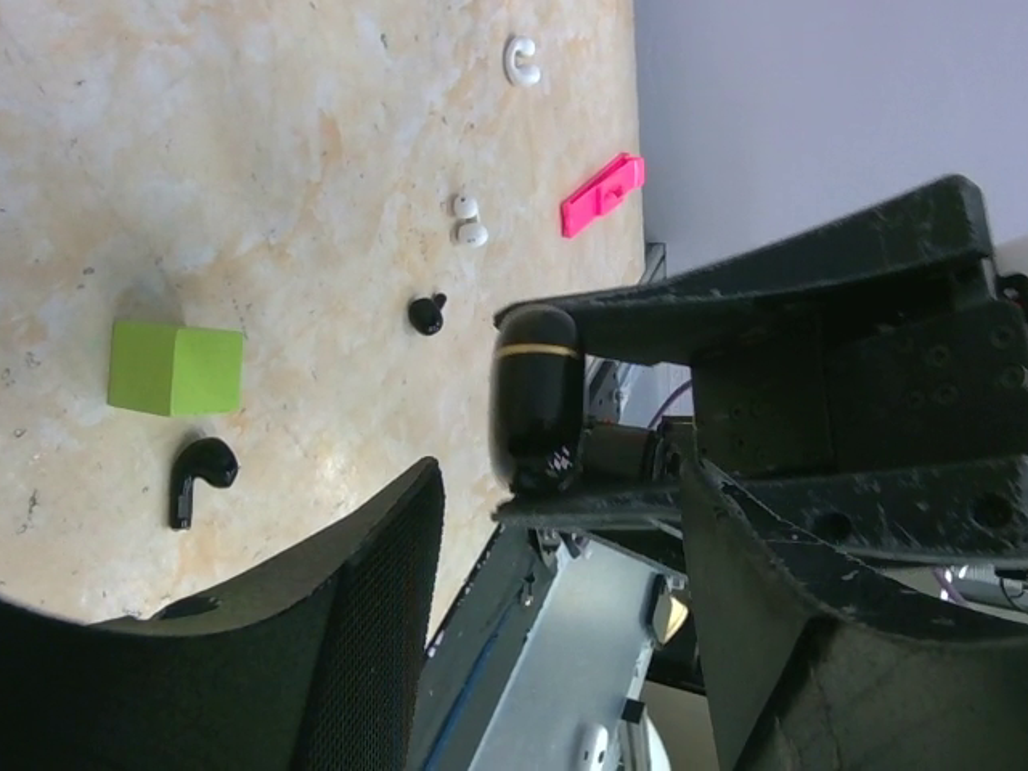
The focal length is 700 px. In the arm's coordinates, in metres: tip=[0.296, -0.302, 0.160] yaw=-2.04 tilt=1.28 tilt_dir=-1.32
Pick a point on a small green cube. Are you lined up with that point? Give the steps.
Small green cube: at (174, 362)
Going straight down, the gripper lands at: (140, 420)
Error right in the image ≈ 0.003 m
Error up in the image ≈ 0.017 m
Image right, in the arm's axes = (cos(yaw), sin(yaw)) = (cos(-2.04), sin(-2.04)) = (-0.452, -0.892)
Image up, in the arm's axes = (-sin(yaw), cos(yaw)) = (0.892, -0.452)
Move = error right × image right + error up × image up = 0.003 × (-0.452, -0.892) + 0.017 × (0.892, -0.452) = (0.014, -0.010) m
Goal = tip + move = (0.296, -0.302) + (0.014, -0.010) = (0.310, -0.312) m
Distance to move = √(0.014² + (-0.010)²) = 0.017 m
Lined up (within 0.02 m)? 0.017 < 0.02, so yes
